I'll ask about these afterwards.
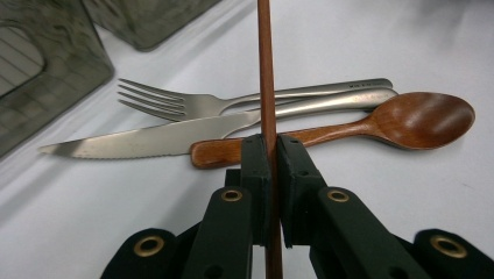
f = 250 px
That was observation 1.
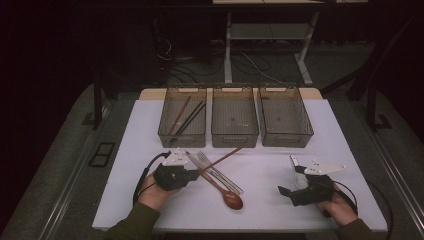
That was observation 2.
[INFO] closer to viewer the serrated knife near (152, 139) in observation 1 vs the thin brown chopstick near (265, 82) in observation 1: The thin brown chopstick.
